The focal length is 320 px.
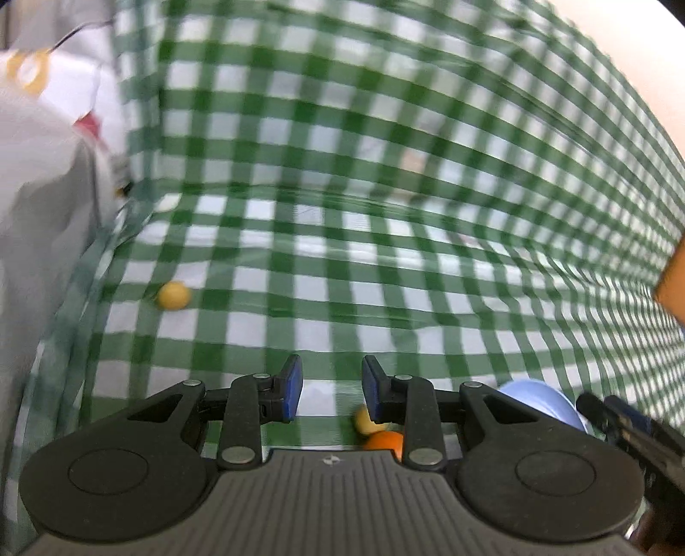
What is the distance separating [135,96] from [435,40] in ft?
1.111

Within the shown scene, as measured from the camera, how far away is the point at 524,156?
38.9cm

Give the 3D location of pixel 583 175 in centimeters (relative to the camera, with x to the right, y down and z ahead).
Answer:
(43.9, -19.3, 40.7)

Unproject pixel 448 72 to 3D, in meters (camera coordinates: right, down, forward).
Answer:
(0.136, -0.253, 0.300)

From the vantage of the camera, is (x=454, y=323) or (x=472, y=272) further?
(x=472, y=272)

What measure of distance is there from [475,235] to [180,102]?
0.448 metres

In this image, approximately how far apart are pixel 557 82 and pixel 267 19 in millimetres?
410

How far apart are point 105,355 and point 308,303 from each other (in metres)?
0.191

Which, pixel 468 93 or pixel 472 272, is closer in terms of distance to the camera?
pixel 468 93

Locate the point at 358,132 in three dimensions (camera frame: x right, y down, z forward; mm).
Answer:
(29, -182, 350)

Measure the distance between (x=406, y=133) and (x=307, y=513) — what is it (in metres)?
0.397

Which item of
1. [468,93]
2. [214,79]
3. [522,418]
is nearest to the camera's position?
[522,418]

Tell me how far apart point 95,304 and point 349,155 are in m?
0.323

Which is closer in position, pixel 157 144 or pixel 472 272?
pixel 157 144

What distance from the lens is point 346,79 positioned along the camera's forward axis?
0.984 ft

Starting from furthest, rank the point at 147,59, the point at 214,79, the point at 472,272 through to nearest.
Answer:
the point at 472,272 → the point at 214,79 → the point at 147,59

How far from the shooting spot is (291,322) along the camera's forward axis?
280mm

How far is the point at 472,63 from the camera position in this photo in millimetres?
293

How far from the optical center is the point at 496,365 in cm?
31.3

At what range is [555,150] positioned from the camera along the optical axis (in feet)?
1.262

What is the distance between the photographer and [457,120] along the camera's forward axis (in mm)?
348

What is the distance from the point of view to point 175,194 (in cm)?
34.9

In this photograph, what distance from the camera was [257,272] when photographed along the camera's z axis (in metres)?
0.305
